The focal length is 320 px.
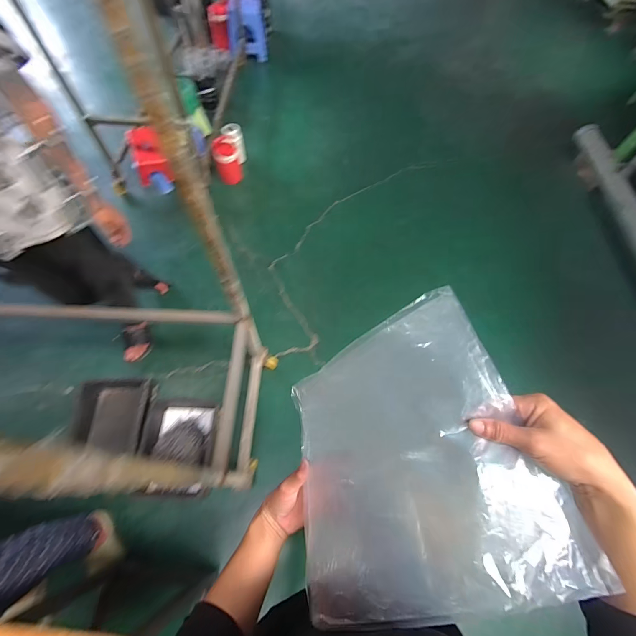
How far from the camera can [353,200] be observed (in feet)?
6.072

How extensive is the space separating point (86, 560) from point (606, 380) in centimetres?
234.0

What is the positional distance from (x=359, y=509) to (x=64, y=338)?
66.12 inches

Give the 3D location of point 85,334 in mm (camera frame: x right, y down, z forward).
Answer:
(-1092, 79, 1531)

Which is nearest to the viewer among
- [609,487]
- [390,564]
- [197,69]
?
[609,487]

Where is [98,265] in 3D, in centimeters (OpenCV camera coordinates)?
(-70.6, -16.7, 105.3)

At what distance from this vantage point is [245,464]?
44.45 inches

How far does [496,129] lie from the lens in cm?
227.2

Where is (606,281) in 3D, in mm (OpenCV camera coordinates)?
(1488, -186, 1622)

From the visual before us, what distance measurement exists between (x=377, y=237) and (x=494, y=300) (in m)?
0.696

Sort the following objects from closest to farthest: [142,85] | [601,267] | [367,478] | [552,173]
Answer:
1. [367,478]
2. [142,85]
3. [601,267]
4. [552,173]

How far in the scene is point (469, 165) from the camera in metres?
2.153

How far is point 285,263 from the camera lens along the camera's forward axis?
1688 mm

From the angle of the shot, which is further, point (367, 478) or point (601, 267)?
point (601, 267)

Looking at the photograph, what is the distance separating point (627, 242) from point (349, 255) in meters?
1.555

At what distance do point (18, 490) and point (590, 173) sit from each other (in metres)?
2.740

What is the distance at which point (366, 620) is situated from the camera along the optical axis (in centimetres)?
31.3

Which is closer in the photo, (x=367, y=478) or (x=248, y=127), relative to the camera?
(x=367, y=478)

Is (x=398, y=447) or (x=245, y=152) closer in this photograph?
(x=398, y=447)

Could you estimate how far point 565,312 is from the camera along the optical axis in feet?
5.653

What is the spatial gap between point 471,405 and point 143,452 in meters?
1.204

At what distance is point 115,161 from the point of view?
1726 mm

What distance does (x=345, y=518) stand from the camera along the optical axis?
380mm
